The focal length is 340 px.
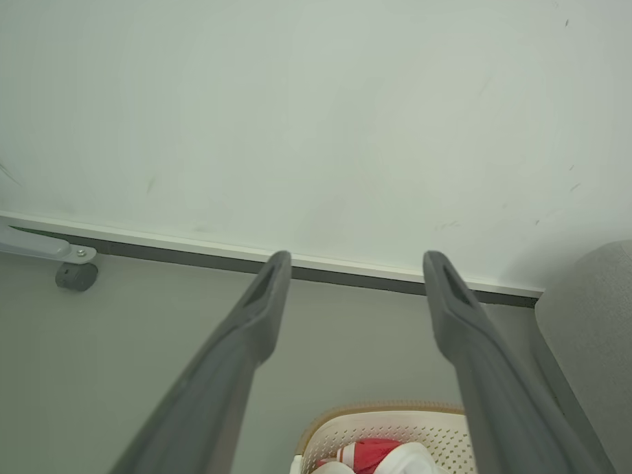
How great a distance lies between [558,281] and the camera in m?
0.579

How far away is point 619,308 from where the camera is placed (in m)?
0.454

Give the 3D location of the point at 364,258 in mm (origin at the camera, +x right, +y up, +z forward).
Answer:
(108, -48, 724)

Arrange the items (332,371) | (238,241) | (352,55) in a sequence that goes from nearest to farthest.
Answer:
(352,55), (332,371), (238,241)

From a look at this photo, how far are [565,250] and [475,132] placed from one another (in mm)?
375

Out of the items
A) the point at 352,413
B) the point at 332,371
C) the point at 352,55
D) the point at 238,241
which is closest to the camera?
the point at 352,413

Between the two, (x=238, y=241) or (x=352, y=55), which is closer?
(x=352, y=55)

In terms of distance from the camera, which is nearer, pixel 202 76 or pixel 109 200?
pixel 202 76

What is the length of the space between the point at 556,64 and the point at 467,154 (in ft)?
0.600

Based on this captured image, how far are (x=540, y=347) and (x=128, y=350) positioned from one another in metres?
0.751

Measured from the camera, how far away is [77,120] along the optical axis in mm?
572

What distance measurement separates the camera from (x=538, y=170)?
57.4 cm

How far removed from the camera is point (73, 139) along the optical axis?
593 millimetres

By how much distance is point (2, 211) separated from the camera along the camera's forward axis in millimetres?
691

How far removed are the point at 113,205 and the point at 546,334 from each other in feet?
2.805

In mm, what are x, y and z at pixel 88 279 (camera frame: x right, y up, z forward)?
(-412, -78, 644)

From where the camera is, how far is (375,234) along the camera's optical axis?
0.681 metres

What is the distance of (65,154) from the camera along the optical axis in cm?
61.0

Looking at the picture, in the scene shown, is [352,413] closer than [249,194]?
Yes

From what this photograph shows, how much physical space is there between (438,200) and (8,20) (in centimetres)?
71.1

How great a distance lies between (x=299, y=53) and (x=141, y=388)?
1.848 ft

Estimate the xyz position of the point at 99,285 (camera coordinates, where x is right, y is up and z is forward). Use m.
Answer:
(-0.413, -0.094, 0.676)

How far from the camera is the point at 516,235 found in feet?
2.175
